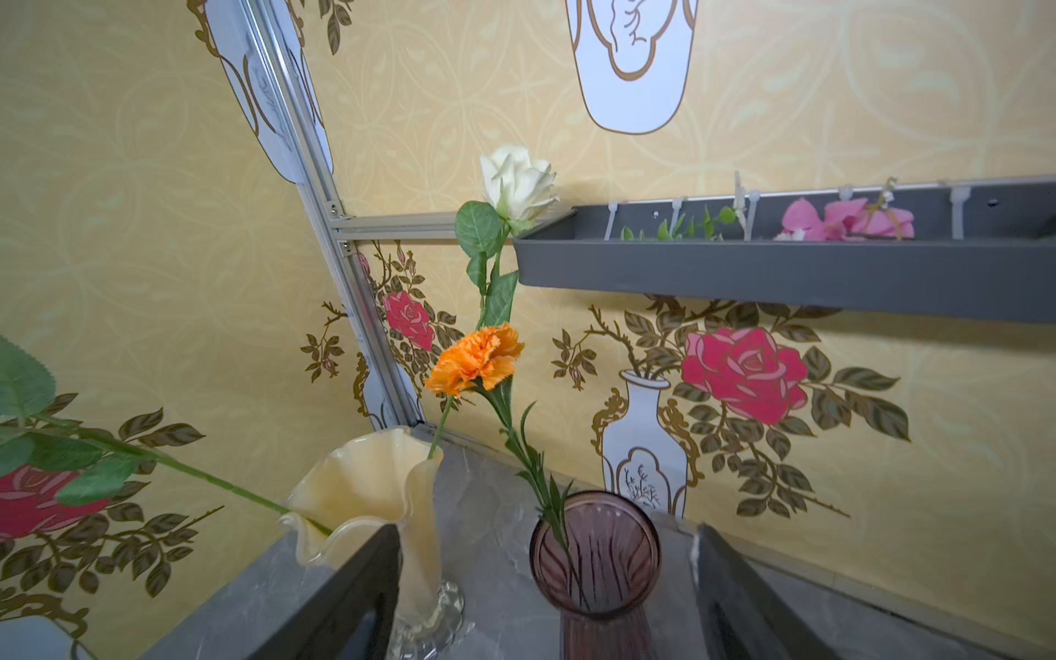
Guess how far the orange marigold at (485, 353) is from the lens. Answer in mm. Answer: Maybe 262 millimeters.
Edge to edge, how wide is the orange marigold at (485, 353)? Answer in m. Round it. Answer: About 0.04 meters.
